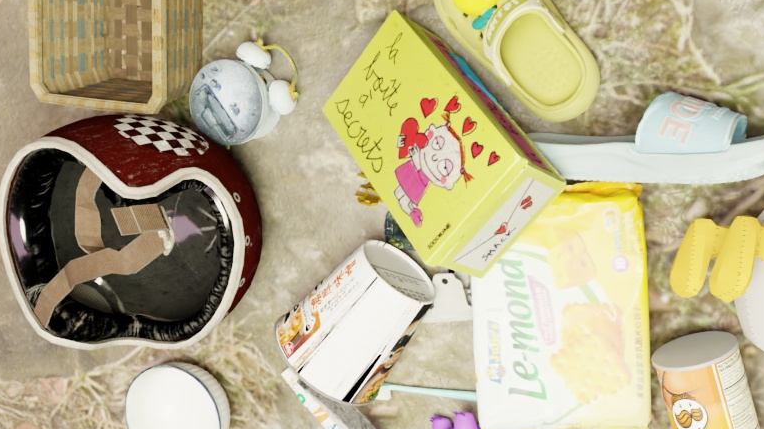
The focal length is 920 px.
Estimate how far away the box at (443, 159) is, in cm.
80.0
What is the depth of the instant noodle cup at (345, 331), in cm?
88.0
